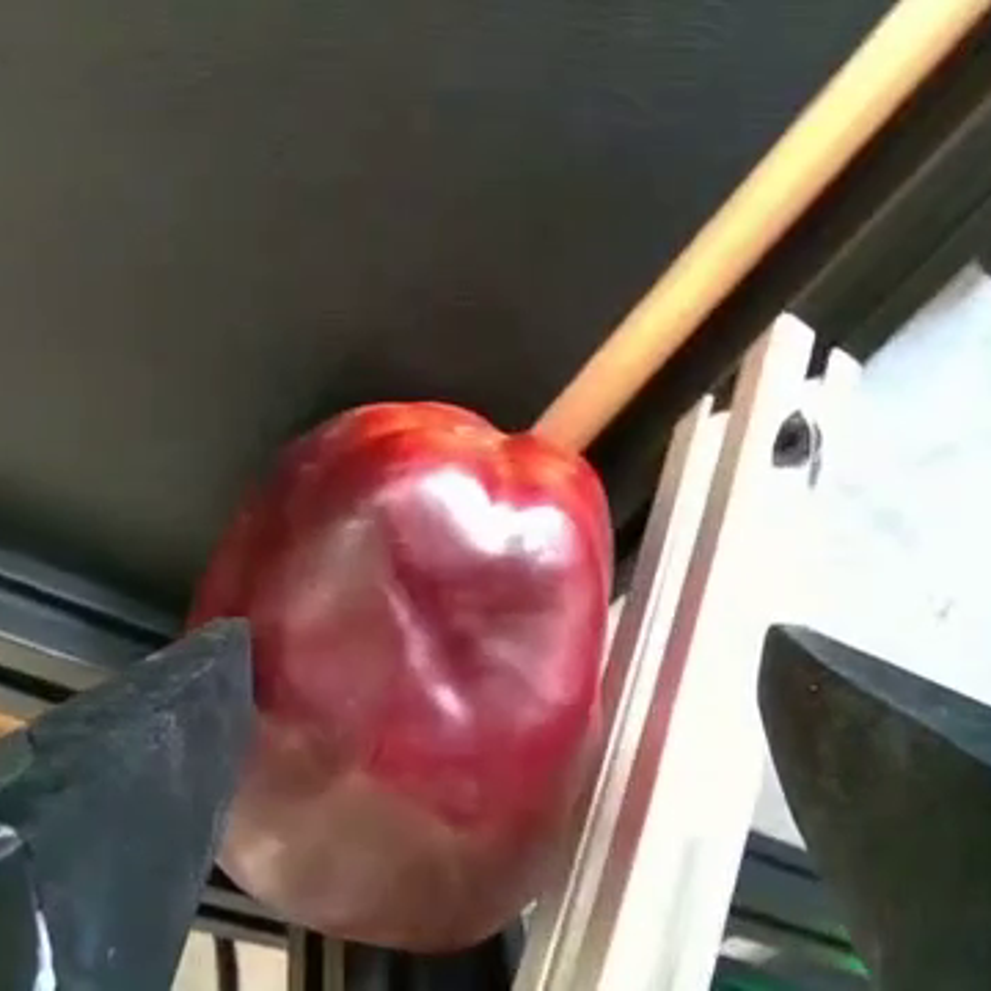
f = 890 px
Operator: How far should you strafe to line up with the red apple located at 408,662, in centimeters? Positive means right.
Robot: -0.8
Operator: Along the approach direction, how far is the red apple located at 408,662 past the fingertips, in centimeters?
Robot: 1.6
